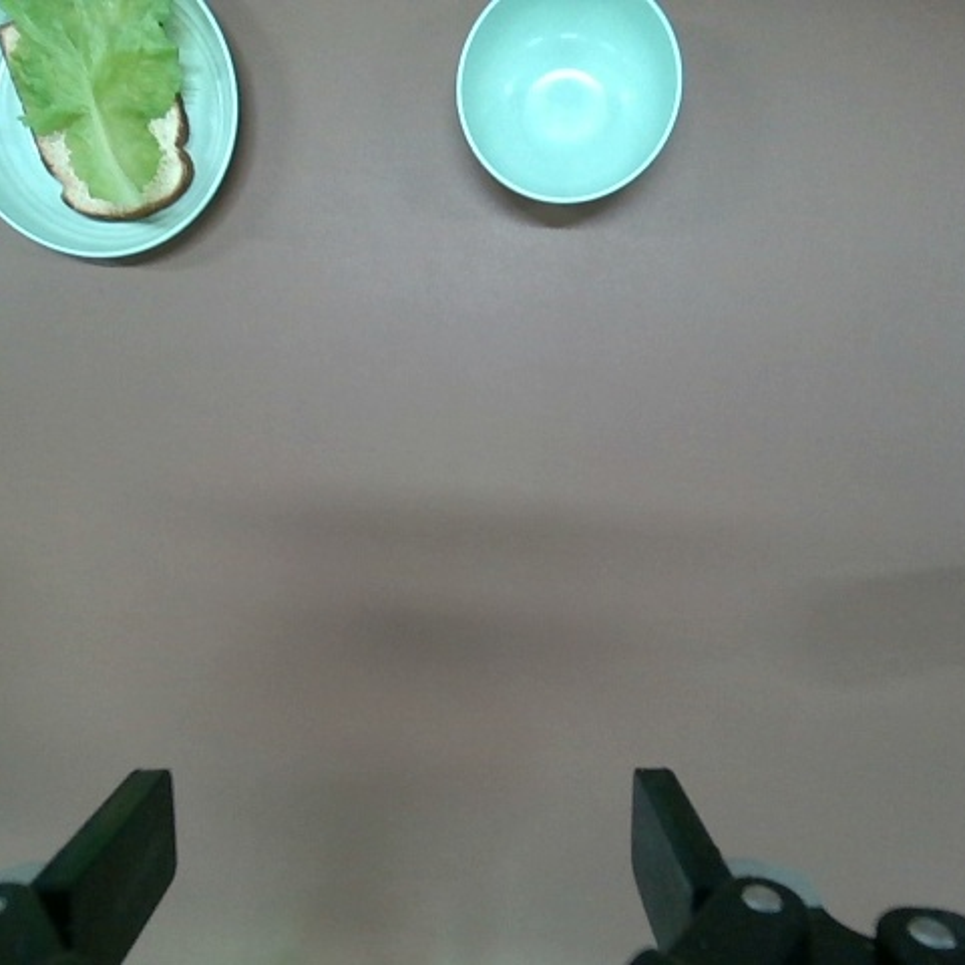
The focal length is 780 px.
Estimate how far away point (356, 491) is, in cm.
57.7
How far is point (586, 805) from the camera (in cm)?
61.2
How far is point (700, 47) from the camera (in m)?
0.508
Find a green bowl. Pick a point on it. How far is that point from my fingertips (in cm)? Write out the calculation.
Where the fingertips would meet: pixel (405, 785), depth ~ 16.4 cm
Green bowl: pixel (565, 81), depth ~ 50.8 cm
Forward = object depth - fingertip depth = 50.8 - 16.4 = 34.4 cm
Right of the fingertips ~ 8.3 cm
Down from the fingertips ~ -33.1 cm
Total distance = sqrt(forward**2 + right**2 + down**2) = sqrt(34.4**2 + 8.3**2 + (-33.1)**2) = 48.5 cm
